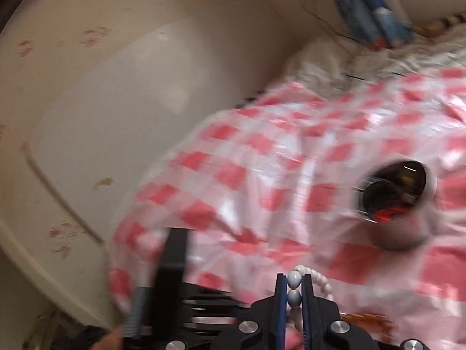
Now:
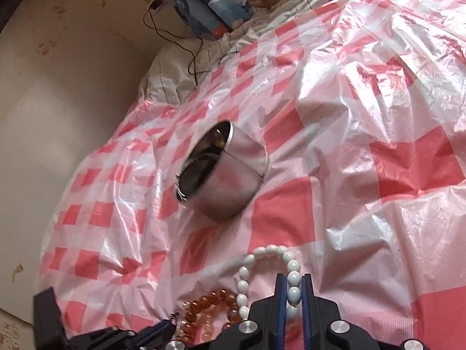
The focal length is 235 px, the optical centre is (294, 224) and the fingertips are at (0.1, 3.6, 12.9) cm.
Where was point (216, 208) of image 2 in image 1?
[395, 239]
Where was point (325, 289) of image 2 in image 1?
out of view
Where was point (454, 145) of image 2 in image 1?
out of view
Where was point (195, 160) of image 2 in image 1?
[376, 182]
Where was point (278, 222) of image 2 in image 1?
[449, 277]
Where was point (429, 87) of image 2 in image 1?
out of view
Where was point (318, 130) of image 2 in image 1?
out of view
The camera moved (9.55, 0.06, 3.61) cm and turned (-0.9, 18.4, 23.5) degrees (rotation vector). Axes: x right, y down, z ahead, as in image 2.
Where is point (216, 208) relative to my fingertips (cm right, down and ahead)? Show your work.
Match in image 1: (395, 239)
Lens distortion: too large to triangulate
Depth by eye ≈ 20.9 cm
Right of the camera ≈ -7.2 cm
Down from the camera ≈ -1.5 cm
From the fingertips = (right, down, depth) - fingertips = (-7.2, -1.5, 20.9) - (0.1, 3.6, 12.9) = (-7.3, -5.1, 8.0) cm
Between the fingers? no
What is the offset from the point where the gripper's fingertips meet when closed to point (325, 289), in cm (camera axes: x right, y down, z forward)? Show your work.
Match in image 1: out of view, so can't triangulate
Depth by eye ≈ 11.8 cm
Right of the camera = (x - centre x) × depth / focal length = (325 - 294) × 11.8 / 235 = 1.6 cm
Down from the camera = (y - centre y) × depth / focal length = (289 - 224) × 11.8 / 235 = 3.3 cm
From the fingertips = (right, down, depth) - fingertips = (1.6, 3.3, 11.8) - (0.1, 3.6, 12.9) = (1.5, -0.3, -1.1) cm
Between the fingers? yes
